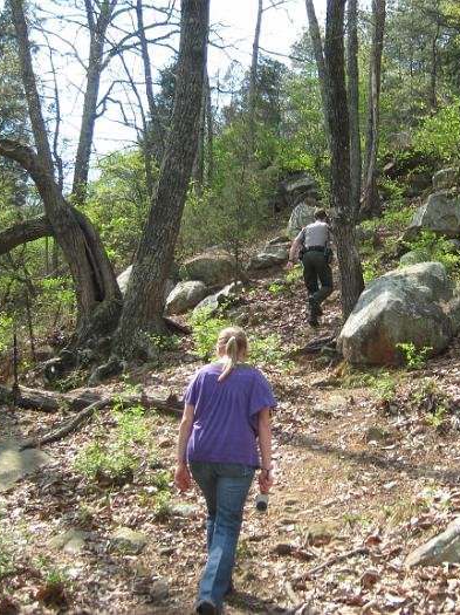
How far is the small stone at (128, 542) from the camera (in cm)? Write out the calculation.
Edge pixels: (108, 540), (148, 540)
Real size ≈ 31.1 cm
Size in the image = 148 - 108 = 40 px
Focal length ≈ 660 px
Distance = focal length * real size / size in the image = 660 * 31.1 / 40 = 513.1 cm
